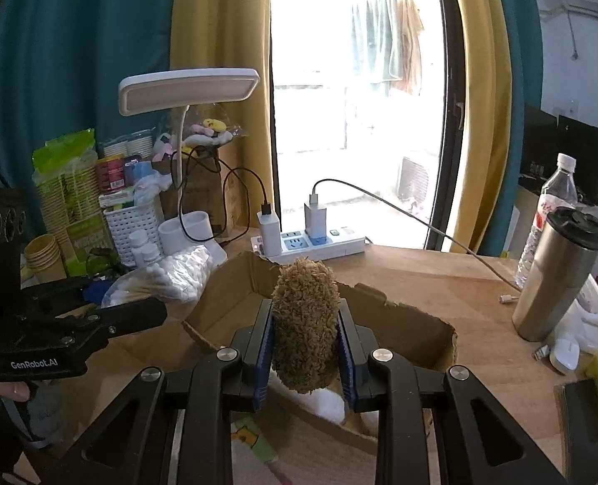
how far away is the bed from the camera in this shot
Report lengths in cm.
can't see any bed
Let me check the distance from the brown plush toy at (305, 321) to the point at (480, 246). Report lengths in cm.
~109.1 cm
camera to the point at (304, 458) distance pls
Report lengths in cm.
~16.3 cm
